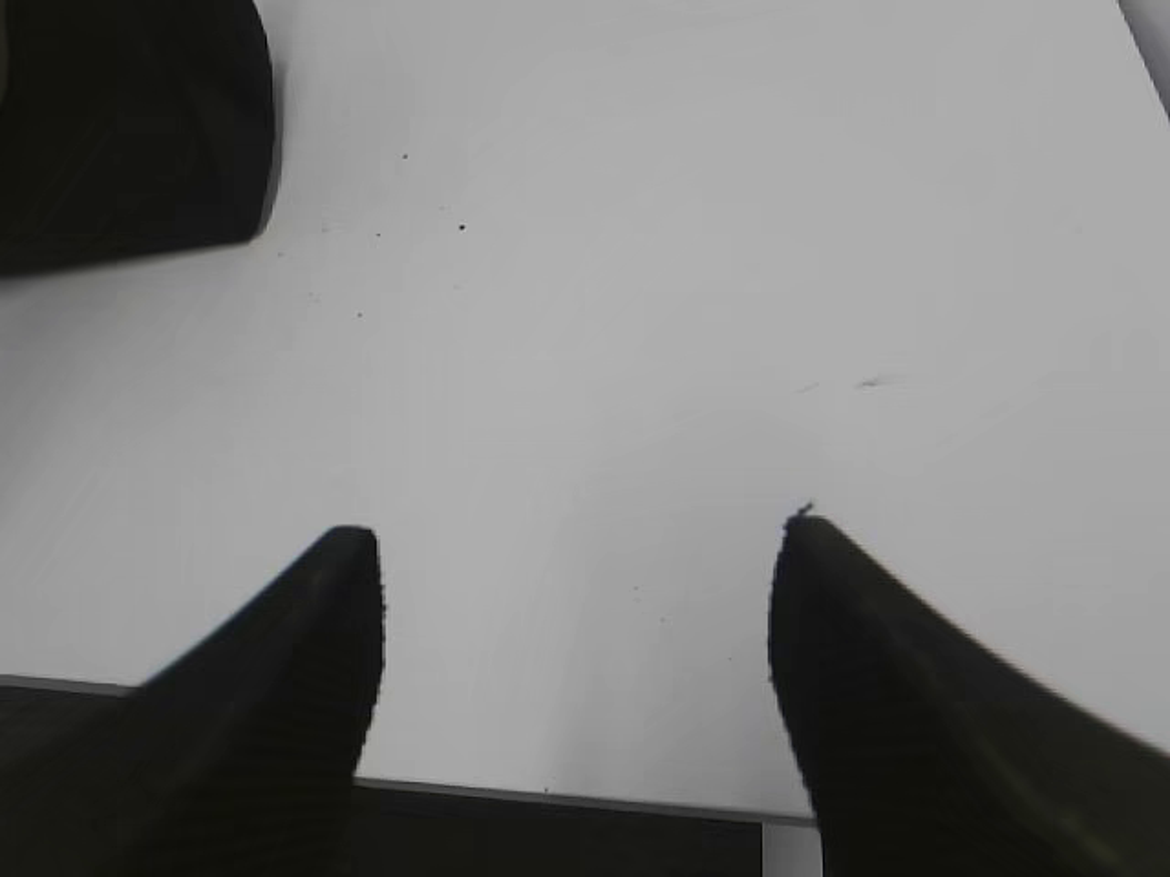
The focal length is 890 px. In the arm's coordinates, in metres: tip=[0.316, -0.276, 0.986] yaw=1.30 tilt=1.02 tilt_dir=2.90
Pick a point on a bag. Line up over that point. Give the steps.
Bag: pixel (130, 130)
Where the gripper would land: (602, 843)
Gap right in the image ≈ -0.200 m
Gap up in the image ≈ 0.285 m
Image right, in the arm's axes = (cos(yaw), sin(yaw)) = (cos(1.30), sin(1.30)) = (0.267, 0.964)
Image up, in the arm's axes = (-sin(yaw), cos(yaw)) = (-0.964, 0.267)
Move = gap right · image right + gap up · image up = -0.200 · (0.267, 0.964) + 0.285 · (-0.964, 0.267) = (-0.328, -0.117) m
Target = tip + move = (0.316, -0.276) + (-0.328, -0.117) = (-0.012, -0.393) m
Distance to move = √((-0.328)² + (-0.117)²) = 0.348 m
Already lined up (within 0.02 m)? 0.348 ≥ 0.02, so no
